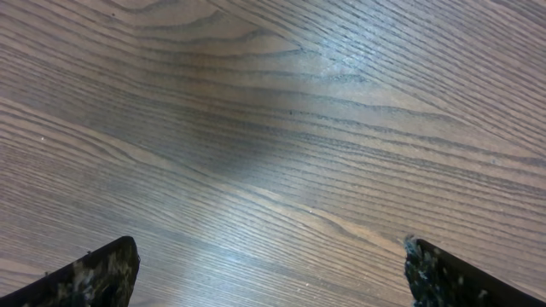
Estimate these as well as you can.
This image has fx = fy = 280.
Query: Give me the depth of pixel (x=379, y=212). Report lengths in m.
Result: Judging by eye, pixel (x=379, y=212) is 0.254 metres from the camera.
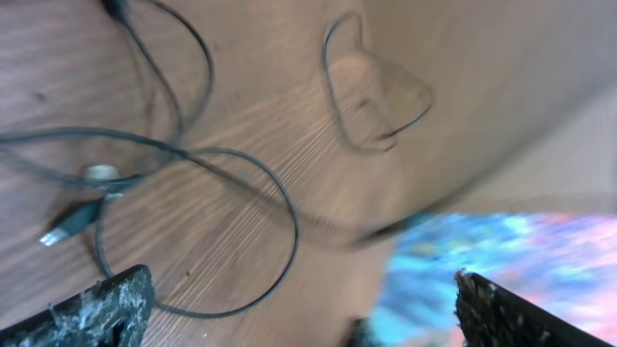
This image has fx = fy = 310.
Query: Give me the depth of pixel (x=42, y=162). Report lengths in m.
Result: Judging by eye, pixel (x=42, y=162) is 0.168 metres from the camera.
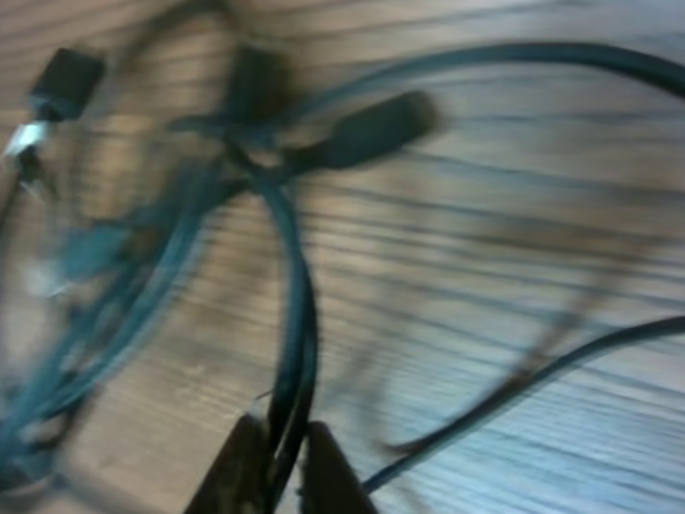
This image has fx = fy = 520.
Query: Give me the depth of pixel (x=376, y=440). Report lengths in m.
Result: Judging by eye, pixel (x=376, y=440) is 0.152 metres from the camera.
